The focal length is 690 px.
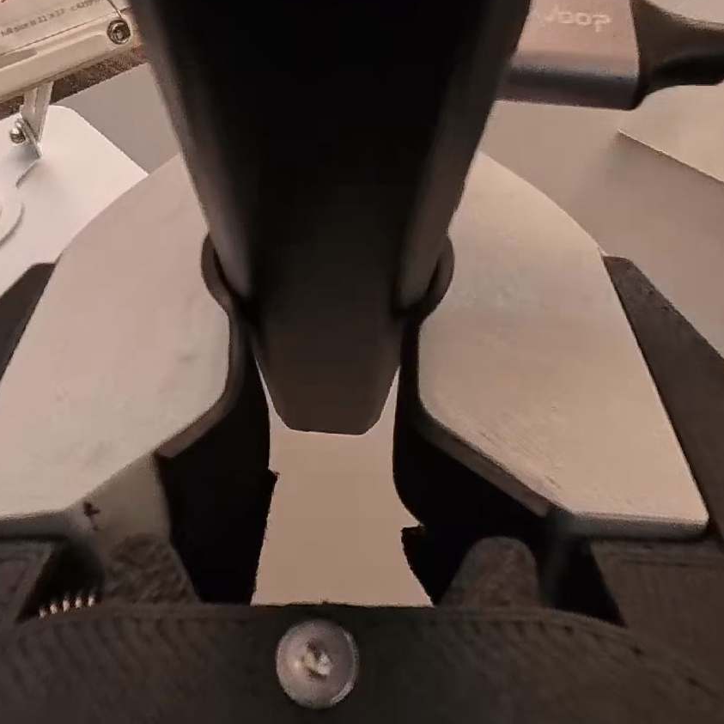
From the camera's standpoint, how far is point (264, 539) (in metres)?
0.322

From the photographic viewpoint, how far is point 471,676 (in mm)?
57

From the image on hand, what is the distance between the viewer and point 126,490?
70 millimetres

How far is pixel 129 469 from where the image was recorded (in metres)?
0.071

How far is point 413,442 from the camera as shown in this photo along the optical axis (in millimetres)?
77

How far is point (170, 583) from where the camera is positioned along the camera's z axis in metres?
0.064

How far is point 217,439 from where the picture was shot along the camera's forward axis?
0.075 m
